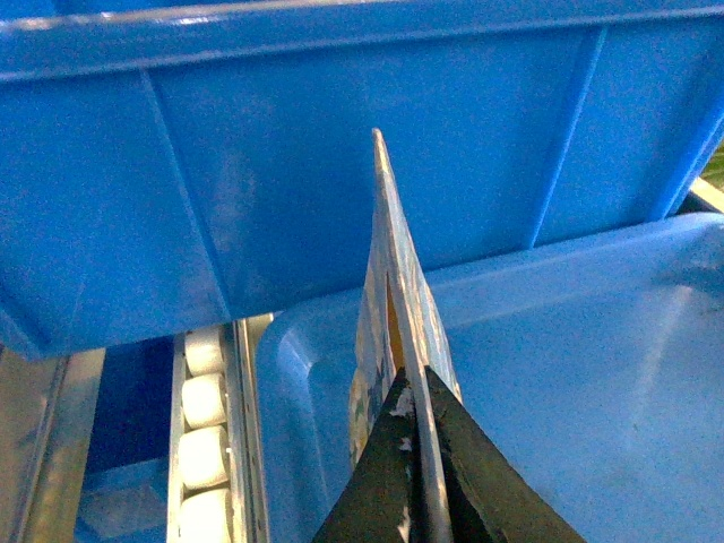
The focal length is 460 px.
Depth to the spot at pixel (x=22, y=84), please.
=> Around 14.8 centimetres
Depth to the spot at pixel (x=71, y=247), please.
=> Around 19.9 centimetres
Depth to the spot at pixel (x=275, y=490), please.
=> Around 18.7 centimetres
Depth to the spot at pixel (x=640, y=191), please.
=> Around 28.5 centimetres
